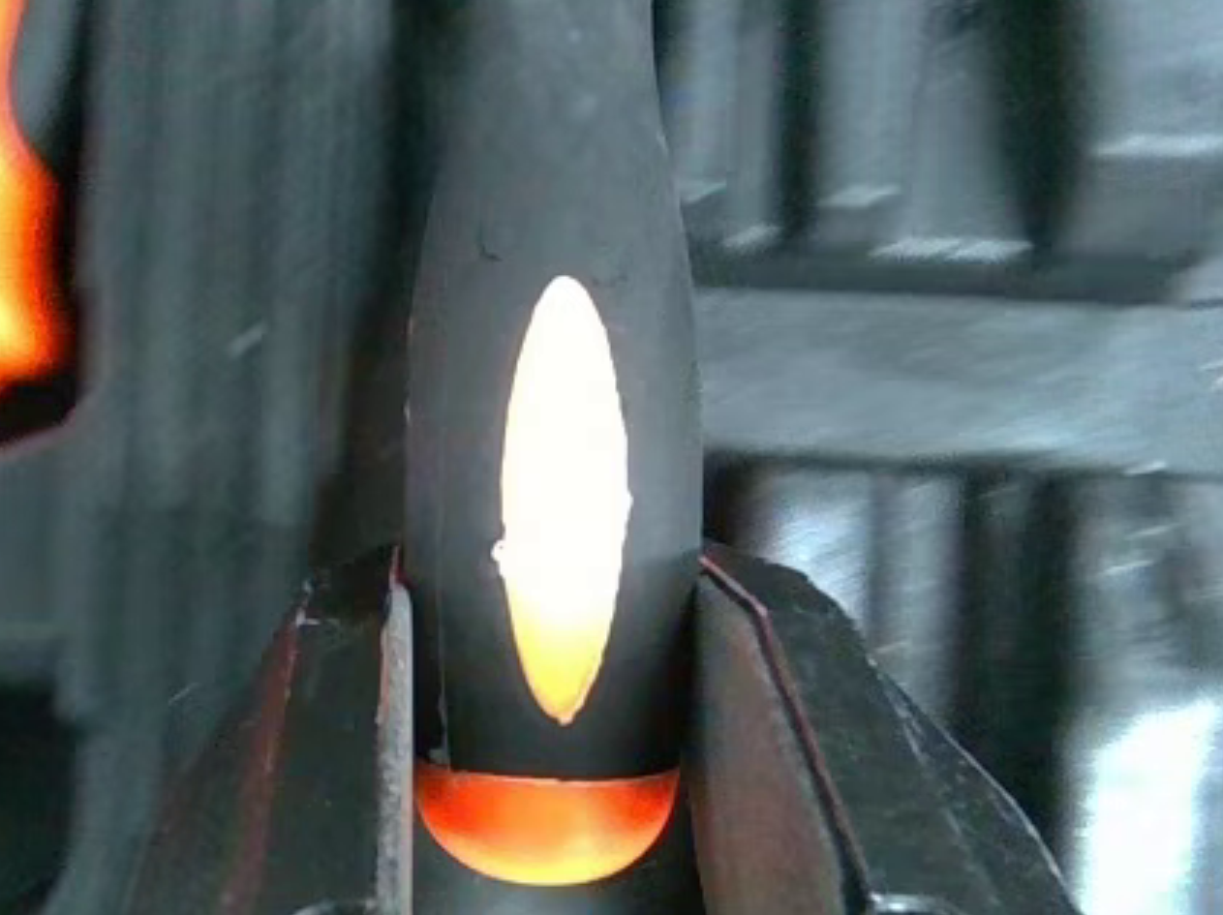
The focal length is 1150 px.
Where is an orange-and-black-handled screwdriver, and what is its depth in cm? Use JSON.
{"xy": [553, 373], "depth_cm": 8.1}
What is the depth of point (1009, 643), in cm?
11.1
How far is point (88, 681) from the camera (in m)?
0.104
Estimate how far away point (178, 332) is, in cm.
10.2
